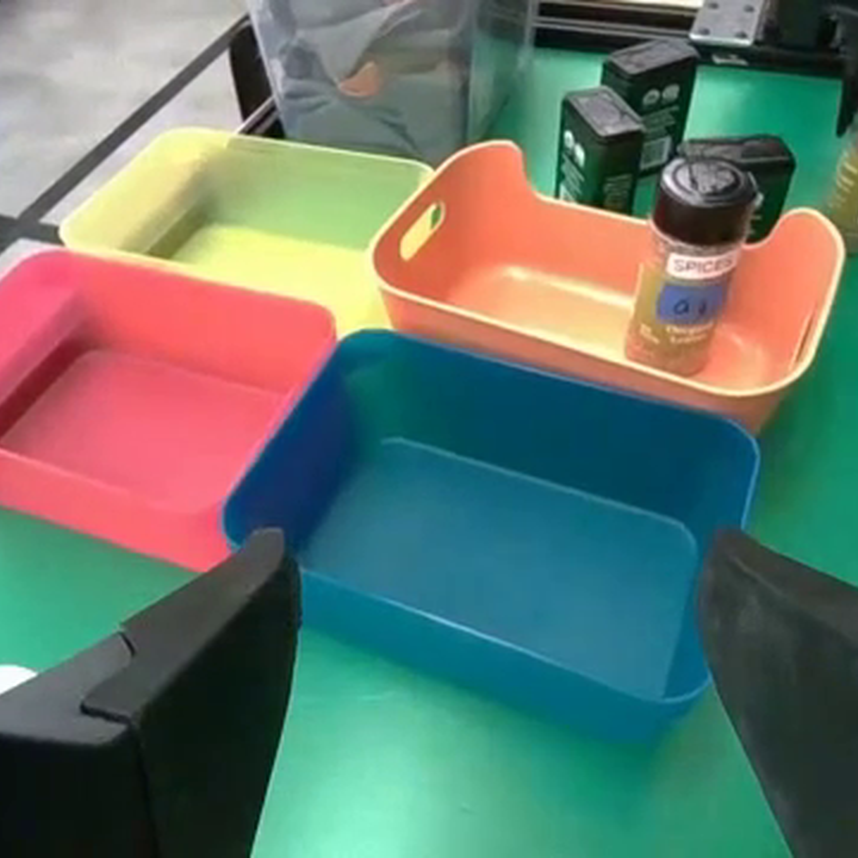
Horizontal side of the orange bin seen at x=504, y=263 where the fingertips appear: left
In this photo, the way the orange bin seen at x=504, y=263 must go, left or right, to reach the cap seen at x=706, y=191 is right.
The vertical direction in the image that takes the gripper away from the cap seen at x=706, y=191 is down.
